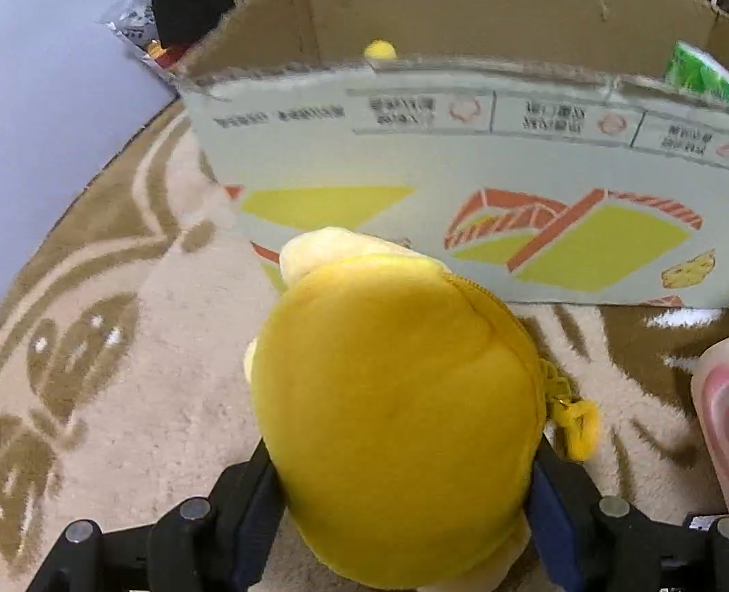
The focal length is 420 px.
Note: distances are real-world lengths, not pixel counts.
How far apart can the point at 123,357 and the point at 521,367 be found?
0.631ft

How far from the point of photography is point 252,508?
0.259 feet

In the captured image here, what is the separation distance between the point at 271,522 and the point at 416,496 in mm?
35

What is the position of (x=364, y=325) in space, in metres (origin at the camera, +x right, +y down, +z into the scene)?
(0.000, 0.007, 0.097)

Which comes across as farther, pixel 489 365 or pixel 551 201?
pixel 551 201

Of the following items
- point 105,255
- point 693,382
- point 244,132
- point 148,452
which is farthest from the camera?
point 105,255

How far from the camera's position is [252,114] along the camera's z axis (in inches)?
3.95

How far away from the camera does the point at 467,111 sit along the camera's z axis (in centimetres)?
9.5

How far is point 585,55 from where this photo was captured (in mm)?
192

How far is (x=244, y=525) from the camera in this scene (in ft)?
0.241

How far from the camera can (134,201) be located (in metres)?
0.280

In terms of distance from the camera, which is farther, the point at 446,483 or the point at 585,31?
the point at 585,31

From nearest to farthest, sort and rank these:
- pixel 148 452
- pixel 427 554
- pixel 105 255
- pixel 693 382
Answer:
1. pixel 427 554
2. pixel 693 382
3. pixel 148 452
4. pixel 105 255

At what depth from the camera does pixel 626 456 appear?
5.46 inches

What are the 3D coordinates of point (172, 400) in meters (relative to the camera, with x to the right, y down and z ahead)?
(-0.090, 0.047, 0.177)

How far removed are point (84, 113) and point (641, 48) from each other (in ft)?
3.686

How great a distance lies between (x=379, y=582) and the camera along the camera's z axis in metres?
0.088

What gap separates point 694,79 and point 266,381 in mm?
194

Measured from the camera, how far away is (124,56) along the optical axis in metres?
0.819

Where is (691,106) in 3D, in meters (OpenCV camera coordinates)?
(0.082, -0.051, 0.076)

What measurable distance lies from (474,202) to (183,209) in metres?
0.209

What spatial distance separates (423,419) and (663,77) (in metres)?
0.255

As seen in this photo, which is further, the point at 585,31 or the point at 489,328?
the point at 585,31
